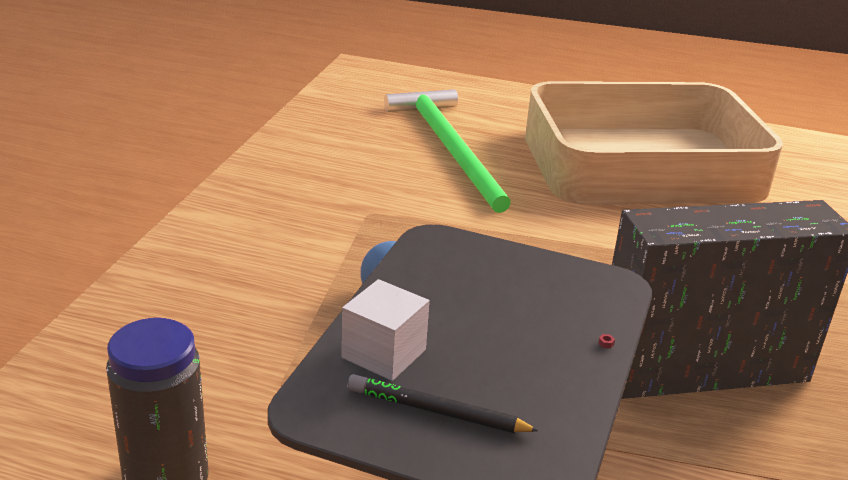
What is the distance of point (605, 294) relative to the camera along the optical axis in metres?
0.726

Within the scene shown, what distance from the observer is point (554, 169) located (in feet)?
4.098

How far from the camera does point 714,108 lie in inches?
56.33

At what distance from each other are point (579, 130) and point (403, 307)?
0.865 m

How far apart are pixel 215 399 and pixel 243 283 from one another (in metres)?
0.190

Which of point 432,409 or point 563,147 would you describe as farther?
point 563,147

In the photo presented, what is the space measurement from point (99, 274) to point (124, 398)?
1.664 metres

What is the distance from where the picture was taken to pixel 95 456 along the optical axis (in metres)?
0.813

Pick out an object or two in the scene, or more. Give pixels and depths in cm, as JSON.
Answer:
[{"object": "pen", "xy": [438, 404], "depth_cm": 59.5}, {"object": "jar", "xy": [157, 401], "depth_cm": 70.7}]

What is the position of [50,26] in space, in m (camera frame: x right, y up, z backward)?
(-1.423, 0.814, -3.673)

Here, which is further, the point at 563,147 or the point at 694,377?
the point at 563,147

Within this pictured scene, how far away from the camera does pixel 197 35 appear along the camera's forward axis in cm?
368.2

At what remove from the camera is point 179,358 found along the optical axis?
2.314 ft

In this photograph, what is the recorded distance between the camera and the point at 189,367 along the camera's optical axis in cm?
72.1

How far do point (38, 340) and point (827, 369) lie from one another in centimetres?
78.4

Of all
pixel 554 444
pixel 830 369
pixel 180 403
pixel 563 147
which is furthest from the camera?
pixel 563 147

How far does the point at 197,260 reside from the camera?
1077mm

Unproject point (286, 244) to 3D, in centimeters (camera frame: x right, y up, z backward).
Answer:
(-15.9, -0.5, -111.7)
